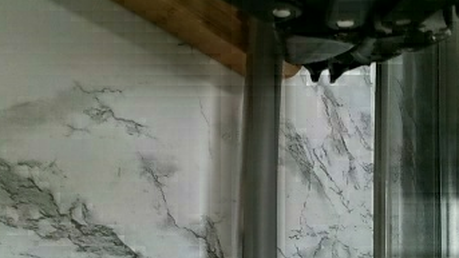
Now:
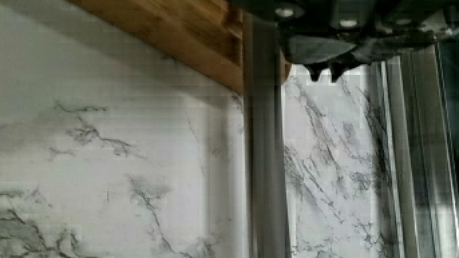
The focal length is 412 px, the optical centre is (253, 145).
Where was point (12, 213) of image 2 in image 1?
[31, 181]
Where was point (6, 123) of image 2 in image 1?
[29, 101]
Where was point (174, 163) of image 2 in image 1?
[184, 145]
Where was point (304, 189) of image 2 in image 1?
[313, 177]
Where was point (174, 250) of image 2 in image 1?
[178, 225]
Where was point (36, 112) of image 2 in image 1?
[57, 92]
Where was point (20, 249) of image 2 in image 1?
[37, 213]
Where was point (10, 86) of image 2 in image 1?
[34, 67]
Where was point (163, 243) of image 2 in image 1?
[168, 218]
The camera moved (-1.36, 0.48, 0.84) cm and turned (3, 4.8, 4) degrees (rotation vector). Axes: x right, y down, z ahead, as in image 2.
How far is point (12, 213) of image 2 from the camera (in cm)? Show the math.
Same point in image 1: (31, 181)
Lens distortion: small
With the camera's turn undone = (31, 181) rotated by (-3, -4.8, -4) degrees = (-13, 223)
Disparity in x = -13 - 12 = -25 px
Pixels from centre = -13 - 253 = -266 px
Depth = (focal length · move right - pixels from centre · move ahead) / disparity = (412 · (-1.36) - (-266) · 0.84) / (-25) = (-560.32 - (-223.44)) / (-25) = -336.88 / (-25) = 13.5 cm
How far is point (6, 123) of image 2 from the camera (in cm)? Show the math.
Same point in image 1: (29, 101)
Lens distortion: small
With the camera's turn undone = (29, 101) rotated by (-3, -4.8, -4) degrees = (-19, 139)
Disparity in x = -19 - 6 = -25 px
Pixels from centre = -19 - 253 = -272 px
Depth = (focal length · move right - pixels from centre · move ahead) / disparity = (412 · (-1.36) - (-272) · 0.84) / (-25) = (-560.32 - (-228.48)) / (-25) = -331.84 / (-25) = 13.3 cm
